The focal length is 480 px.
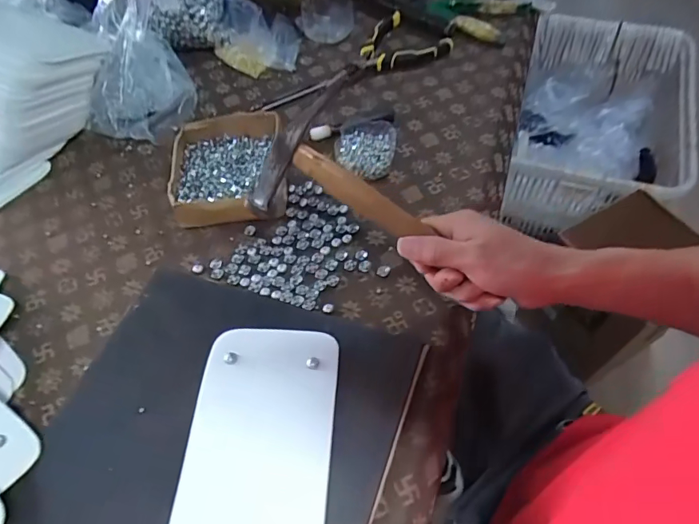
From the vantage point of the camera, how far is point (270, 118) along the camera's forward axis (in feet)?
1.904

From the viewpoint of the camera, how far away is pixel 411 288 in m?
0.485

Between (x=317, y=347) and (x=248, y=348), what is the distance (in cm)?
6.4

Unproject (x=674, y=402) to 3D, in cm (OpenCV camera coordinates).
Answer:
(21.5, 9.3, 31.6)

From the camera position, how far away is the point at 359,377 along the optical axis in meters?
0.430

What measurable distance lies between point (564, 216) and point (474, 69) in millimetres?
733

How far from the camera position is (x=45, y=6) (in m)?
0.671

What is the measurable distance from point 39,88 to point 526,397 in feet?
2.206

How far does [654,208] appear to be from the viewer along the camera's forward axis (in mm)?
1042

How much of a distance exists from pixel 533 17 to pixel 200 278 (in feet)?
2.096

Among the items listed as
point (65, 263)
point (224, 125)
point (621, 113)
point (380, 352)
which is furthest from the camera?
point (621, 113)

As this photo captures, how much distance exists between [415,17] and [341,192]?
0.488 m

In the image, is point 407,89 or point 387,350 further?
point 407,89

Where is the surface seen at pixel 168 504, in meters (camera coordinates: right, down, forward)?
(-0.147, 0.197, 0.377)

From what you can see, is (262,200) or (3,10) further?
(3,10)

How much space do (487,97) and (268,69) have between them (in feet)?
0.996

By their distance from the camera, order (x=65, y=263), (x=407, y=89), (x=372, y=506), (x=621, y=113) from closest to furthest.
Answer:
(x=372, y=506), (x=65, y=263), (x=407, y=89), (x=621, y=113)

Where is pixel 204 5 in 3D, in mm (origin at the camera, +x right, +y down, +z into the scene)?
(-201, -355, 678)

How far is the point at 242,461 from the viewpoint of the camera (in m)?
0.406

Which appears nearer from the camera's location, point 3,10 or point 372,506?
point 372,506

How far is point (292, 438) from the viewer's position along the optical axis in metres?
0.412

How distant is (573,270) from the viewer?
1.260 feet

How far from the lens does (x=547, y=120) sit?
1.490 metres
